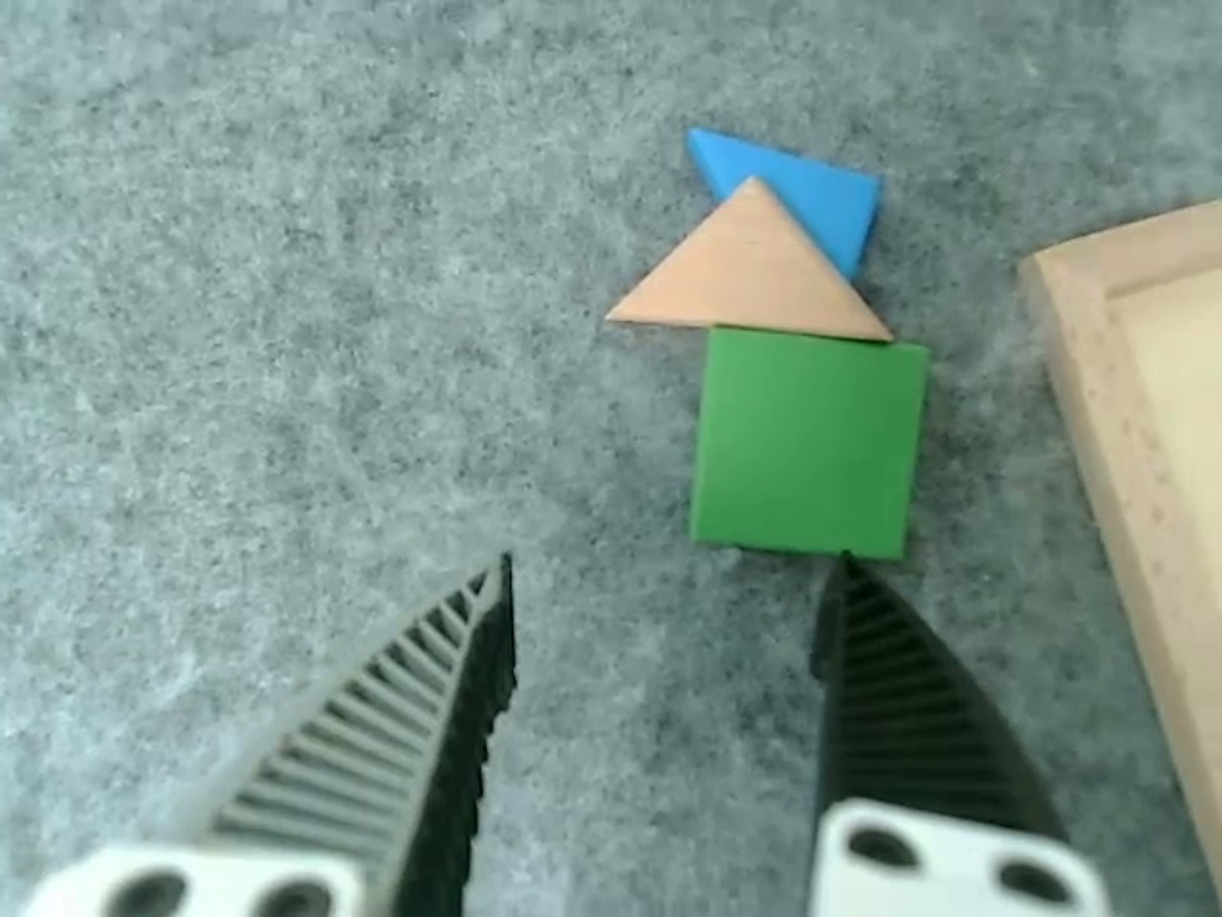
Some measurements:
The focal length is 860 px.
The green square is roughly 0.03 m across.
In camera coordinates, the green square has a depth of 0.13 m.
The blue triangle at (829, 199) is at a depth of 0.13 m.
